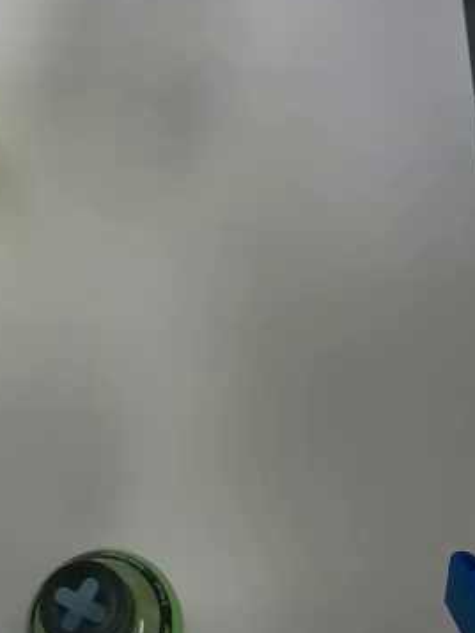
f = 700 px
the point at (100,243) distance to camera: 55.6 centimeters.
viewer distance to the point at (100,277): 53.8 centimeters.
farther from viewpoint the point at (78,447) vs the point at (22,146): The point at (22,146).
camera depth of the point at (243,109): 64.3 centimeters.
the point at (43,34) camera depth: 69.1 centimeters.
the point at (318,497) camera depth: 45.0 centimeters.
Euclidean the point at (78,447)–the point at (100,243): 17.4 centimeters.
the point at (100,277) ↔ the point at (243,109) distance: 21.8 centimeters.
